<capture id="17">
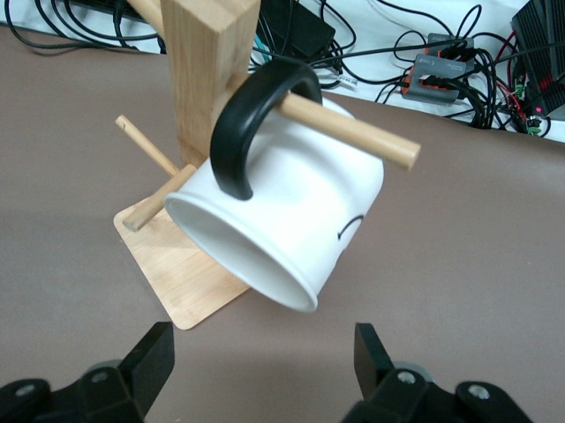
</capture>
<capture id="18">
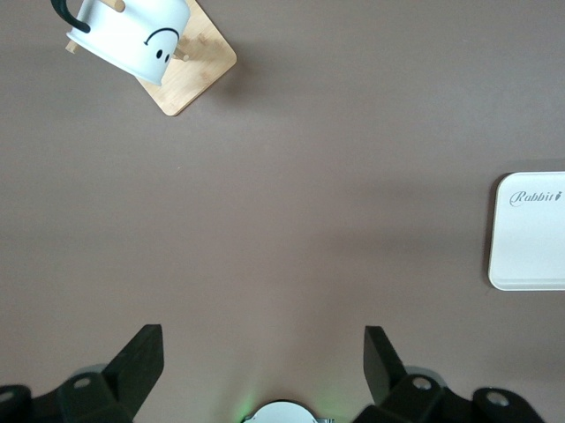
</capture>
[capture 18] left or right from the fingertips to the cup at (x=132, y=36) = left
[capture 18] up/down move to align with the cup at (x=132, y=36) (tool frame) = up 22 cm
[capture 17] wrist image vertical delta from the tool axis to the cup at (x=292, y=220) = up 6 cm
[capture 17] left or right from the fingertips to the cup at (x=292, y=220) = right
